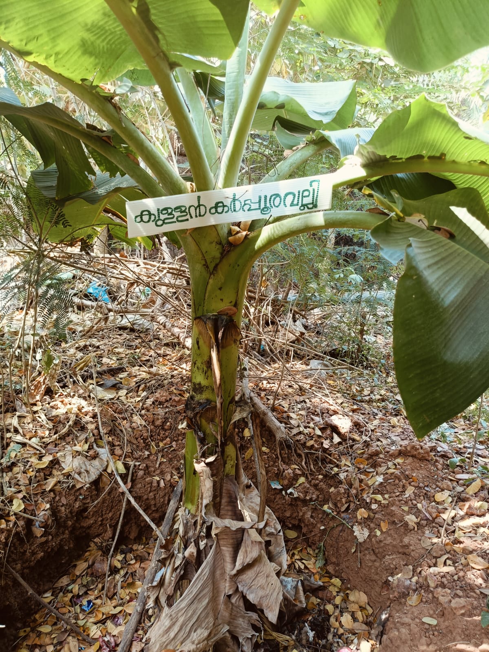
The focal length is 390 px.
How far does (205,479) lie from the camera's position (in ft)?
3.22

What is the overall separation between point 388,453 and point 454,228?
1064mm

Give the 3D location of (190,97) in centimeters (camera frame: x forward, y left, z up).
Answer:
(121, 17, 71)

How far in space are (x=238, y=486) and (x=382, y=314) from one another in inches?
63.1

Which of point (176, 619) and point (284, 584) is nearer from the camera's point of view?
point (176, 619)

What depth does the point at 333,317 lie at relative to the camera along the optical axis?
7.80 ft

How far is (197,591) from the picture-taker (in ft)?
3.19

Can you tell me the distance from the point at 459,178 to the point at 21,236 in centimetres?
146

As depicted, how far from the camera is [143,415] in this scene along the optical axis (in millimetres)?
1643

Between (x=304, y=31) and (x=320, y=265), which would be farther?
(x=304, y=31)

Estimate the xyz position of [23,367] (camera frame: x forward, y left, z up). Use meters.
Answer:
(1.54, 0.87, -0.16)

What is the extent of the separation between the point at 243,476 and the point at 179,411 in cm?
57

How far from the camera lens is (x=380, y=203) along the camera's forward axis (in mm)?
819

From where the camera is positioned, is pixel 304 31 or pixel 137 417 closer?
pixel 137 417

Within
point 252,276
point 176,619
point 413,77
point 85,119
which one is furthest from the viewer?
point 413,77

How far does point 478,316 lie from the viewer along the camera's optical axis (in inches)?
25.7

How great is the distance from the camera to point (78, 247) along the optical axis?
242cm

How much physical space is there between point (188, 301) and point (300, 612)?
1368mm

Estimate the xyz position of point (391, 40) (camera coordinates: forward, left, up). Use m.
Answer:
(0.99, -0.37, 0.72)

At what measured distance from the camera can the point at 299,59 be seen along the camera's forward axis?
2.57m

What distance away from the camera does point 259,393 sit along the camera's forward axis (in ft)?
5.94

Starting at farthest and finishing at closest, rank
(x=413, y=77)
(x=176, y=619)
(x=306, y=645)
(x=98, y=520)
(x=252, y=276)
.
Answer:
1. (x=413, y=77)
2. (x=252, y=276)
3. (x=98, y=520)
4. (x=306, y=645)
5. (x=176, y=619)

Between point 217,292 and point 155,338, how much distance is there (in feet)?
3.87
